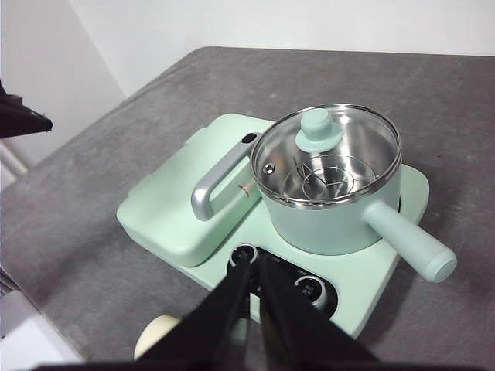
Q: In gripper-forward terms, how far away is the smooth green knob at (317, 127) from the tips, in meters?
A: 0.225 m
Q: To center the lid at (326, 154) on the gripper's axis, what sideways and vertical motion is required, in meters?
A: right 0.075 m, down 0.030 m
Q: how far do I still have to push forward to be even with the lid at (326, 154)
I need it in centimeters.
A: 24.2 cm
